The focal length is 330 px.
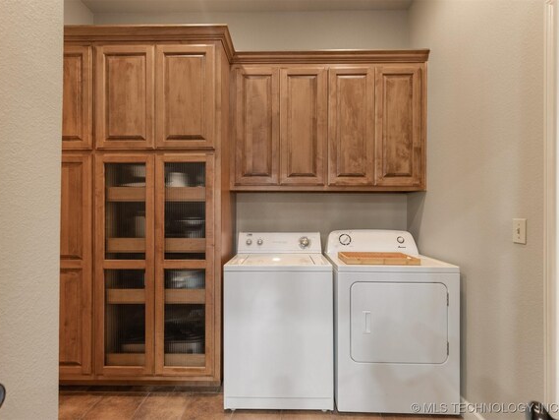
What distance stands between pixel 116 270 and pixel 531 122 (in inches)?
96.9

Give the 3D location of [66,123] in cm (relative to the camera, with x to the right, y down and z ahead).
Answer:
(-145, -59, 221)

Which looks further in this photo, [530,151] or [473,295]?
[473,295]

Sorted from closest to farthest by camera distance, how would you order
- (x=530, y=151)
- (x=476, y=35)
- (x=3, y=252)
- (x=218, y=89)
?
(x=3, y=252) < (x=530, y=151) < (x=476, y=35) < (x=218, y=89)

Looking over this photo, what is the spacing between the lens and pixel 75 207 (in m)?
2.23

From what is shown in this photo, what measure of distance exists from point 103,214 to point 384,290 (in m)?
1.90

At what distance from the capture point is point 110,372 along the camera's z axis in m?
2.20

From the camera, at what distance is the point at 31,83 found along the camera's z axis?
712 mm

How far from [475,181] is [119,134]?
2.24 meters

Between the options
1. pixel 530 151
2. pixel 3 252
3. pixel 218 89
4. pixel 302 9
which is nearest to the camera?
pixel 3 252

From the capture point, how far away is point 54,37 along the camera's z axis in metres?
0.79

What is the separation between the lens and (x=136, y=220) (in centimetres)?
225

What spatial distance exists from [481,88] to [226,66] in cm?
164

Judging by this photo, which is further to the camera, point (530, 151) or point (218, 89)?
point (218, 89)

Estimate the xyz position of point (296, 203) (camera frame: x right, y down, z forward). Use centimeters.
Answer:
(14, -6, 287)

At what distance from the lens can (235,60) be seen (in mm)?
2512

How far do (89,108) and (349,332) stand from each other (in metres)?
2.24

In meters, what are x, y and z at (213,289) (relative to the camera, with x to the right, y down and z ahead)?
(-0.44, 0.53, 2.18)

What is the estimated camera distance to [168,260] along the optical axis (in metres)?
2.22

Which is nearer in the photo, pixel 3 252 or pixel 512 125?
pixel 3 252

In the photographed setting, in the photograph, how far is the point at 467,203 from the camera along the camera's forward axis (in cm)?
191

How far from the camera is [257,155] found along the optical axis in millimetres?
2537

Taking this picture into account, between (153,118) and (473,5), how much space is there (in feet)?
6.67
